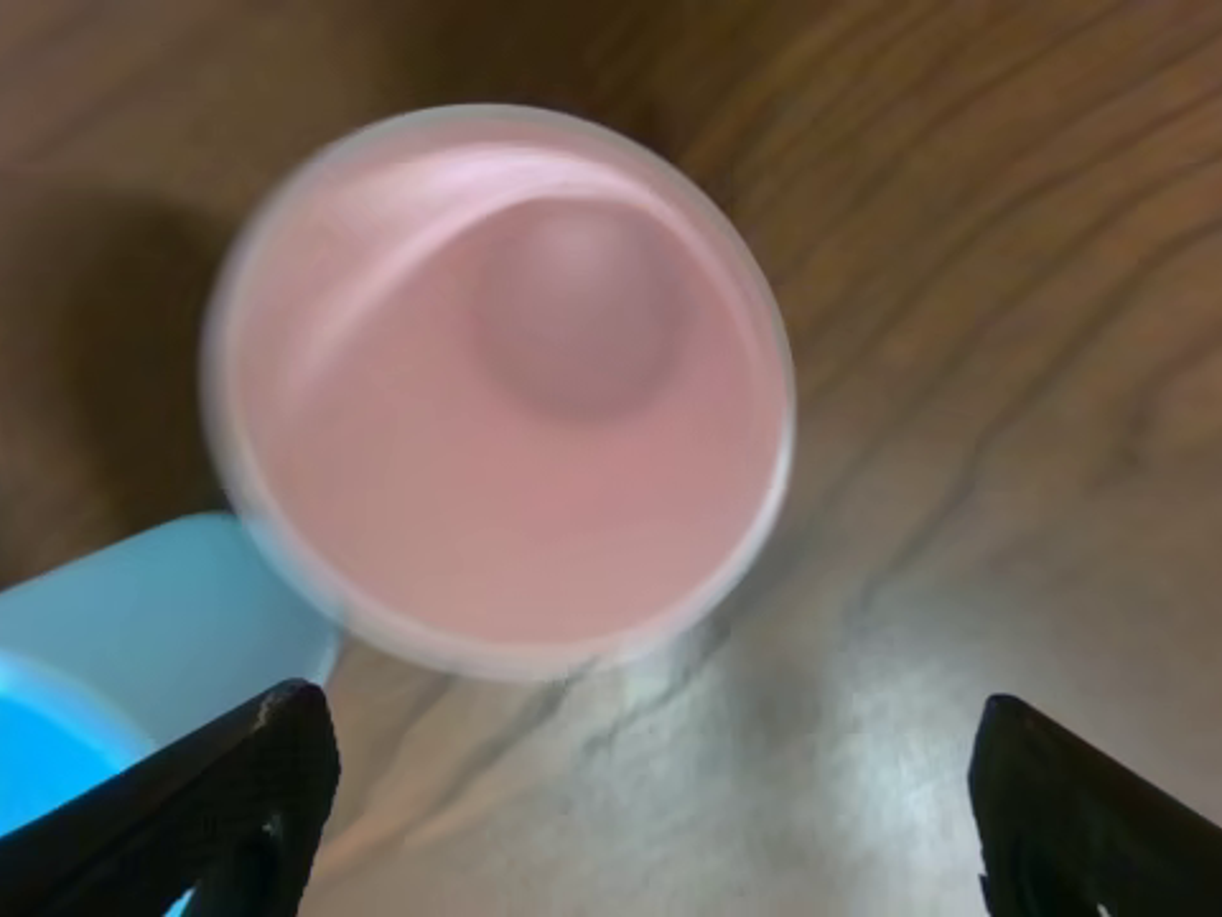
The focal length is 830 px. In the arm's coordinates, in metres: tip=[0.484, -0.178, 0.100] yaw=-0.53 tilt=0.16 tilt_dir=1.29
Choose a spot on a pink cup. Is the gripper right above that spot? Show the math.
Pink cup: pixel (500, 396)
Going straight down, the gripper lands at: (661, 478)
Error right in the image: about -0.036 m
Error up in the image: about 0.022 m
Image right, in the arm's axes = (cos(yaw), sin(yaw)) = (cos(-0.53), sin(-0.53)) = (0.863, -0.506)
Image up, in the arm's axes = (-sin(yaw), cos(yaw)) = (0.506, 0.863)
Move = error right * image right + error up * image up = -0.036 * (0.863, -0.506) + 0.022 * (0.506, 0.863) = (-0.020, 0.037) m
Goal = tip + move = (0.484, -0.178) + (-0.020, 0.037) = (0.464, -0.141) m
Distance to move = sqrt((-0.020)^2 + 0.037^2) = 0.042 m
Lined up (within 0.02 m)? 0.042 >= 0.02, so no
